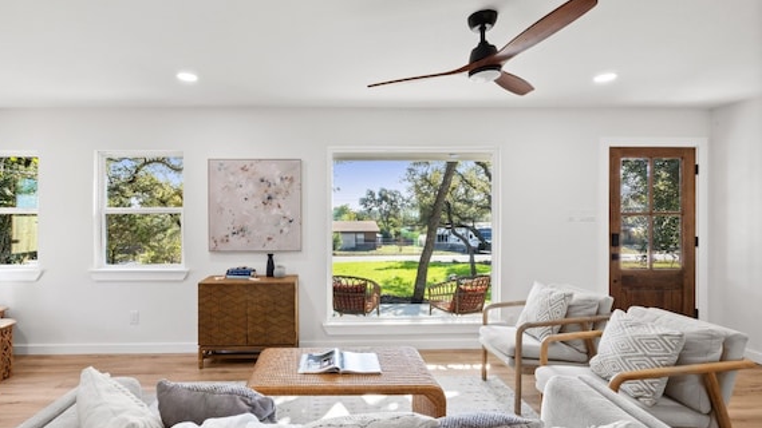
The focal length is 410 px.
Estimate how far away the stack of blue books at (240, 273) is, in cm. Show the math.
Edge pixels: (225, 272), (256, 273)
Physical span ≈ 28.8 cm
Apparent span = √((256 − 225)² + (273 − 272)²) = 31 px
Distance = focal length × physical span / apparent span = 410 × 28.8 / 31 = 380.9 cm
